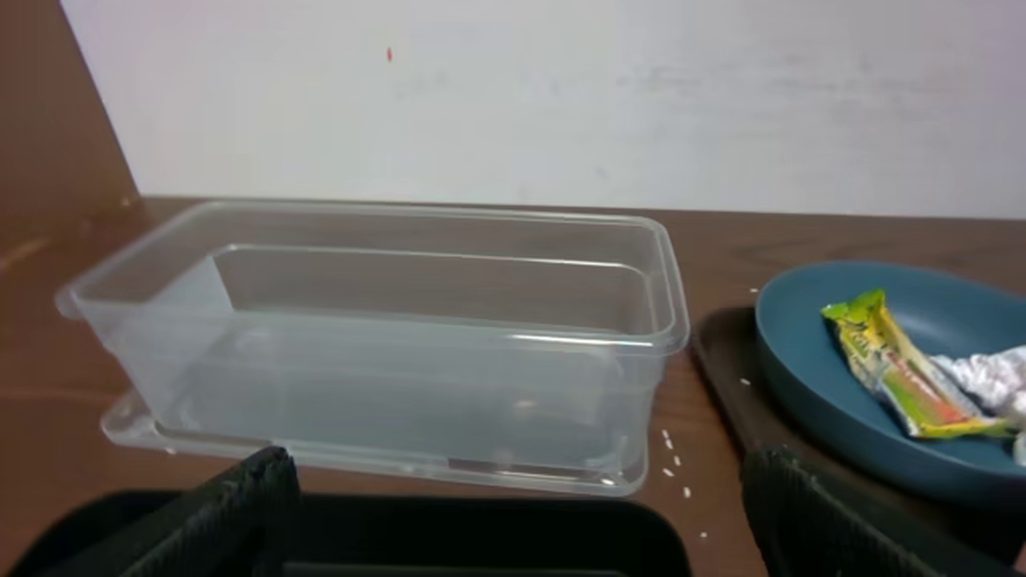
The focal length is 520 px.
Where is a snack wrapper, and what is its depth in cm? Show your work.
Position in the image: (909, 385)
Endpoints: (839, 303), (964, 434)
Span in pixels = √((964 - 839)² + (434 - 303)²) = 181 px
Physical span ≈ 11.8 cm
Depth = focal length · physical span / span in pixels = 520 · 11.8 / 181 = 33.9 cm
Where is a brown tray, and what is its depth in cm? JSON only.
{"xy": [760, 425], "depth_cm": 31.8}
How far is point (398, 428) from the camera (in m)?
0.287
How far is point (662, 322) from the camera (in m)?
0.247
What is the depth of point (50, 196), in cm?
55.2
